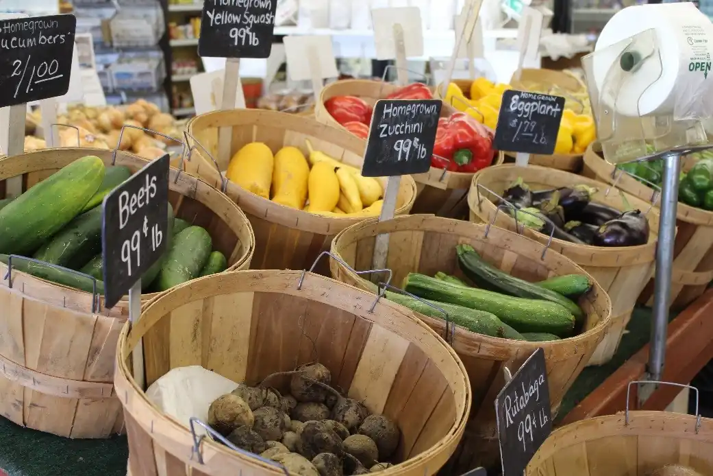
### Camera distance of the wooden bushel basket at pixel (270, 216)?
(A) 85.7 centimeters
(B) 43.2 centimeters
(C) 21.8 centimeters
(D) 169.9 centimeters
D

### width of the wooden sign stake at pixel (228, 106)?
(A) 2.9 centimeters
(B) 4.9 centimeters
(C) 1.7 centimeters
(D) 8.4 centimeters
A

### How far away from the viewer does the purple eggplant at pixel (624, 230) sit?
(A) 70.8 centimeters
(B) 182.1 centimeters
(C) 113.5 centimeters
B

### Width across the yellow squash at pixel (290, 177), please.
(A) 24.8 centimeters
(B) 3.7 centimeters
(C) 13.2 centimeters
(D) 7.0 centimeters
D

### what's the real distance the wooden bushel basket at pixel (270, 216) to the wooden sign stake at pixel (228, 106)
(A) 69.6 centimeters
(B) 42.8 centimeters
B

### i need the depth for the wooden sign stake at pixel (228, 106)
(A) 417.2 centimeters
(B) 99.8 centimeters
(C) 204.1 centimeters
C

